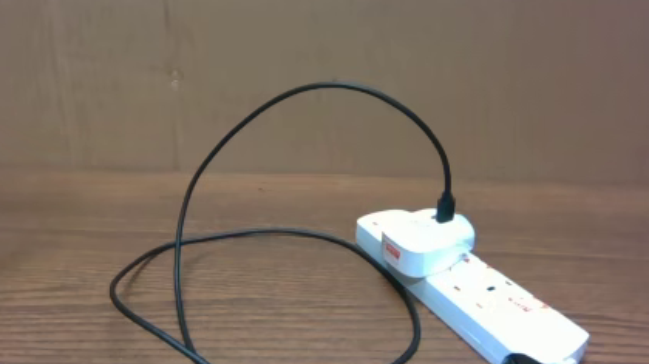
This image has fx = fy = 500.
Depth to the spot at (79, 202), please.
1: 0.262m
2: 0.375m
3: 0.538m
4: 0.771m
3
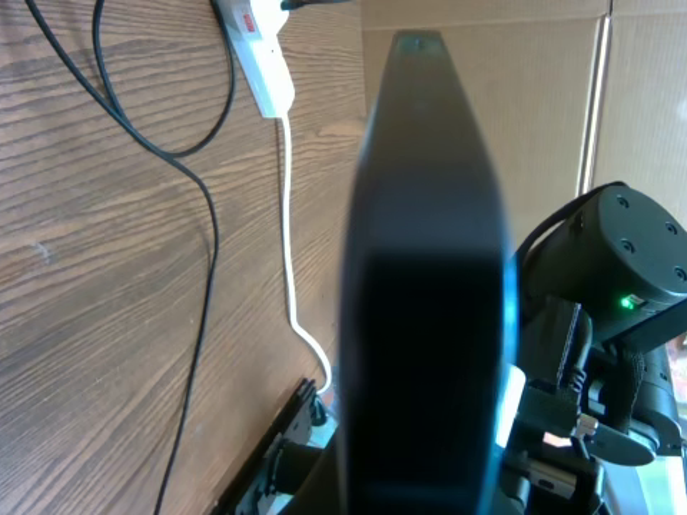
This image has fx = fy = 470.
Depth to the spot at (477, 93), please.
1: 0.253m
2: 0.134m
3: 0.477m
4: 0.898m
4
